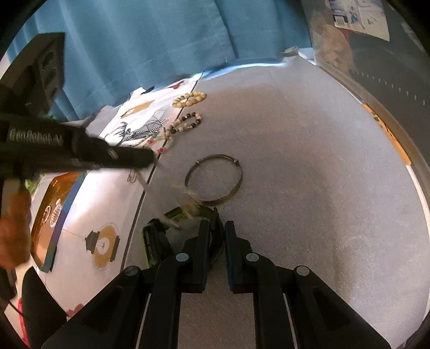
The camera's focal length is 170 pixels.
the green-black wristband @ (153,239) to the surface at (177,236) straight line:
0.04 m
further back: the green-black wristband @ (153,239) or the grey mat @ (309,160):
the grey mat
depth to the printed white cloth @ (89,215):
0.21 m
the surface at (177,236) depth value:
0.15 m
range to the surface at (127,211):
0.19 m
the surface at (285,124) observed depth:
0.20 m
